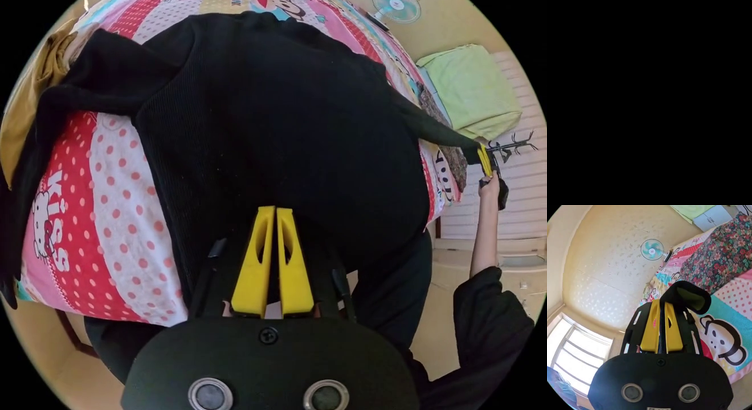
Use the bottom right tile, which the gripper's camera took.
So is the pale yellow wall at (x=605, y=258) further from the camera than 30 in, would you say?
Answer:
yes
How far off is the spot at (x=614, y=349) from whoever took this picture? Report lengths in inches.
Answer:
about 68 in
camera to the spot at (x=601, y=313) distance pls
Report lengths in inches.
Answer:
about 71 in
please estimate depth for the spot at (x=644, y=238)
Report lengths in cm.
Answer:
about 100 cm
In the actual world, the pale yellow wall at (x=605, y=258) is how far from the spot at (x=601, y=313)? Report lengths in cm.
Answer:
about 129 cm
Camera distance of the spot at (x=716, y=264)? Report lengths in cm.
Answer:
about 20 cm
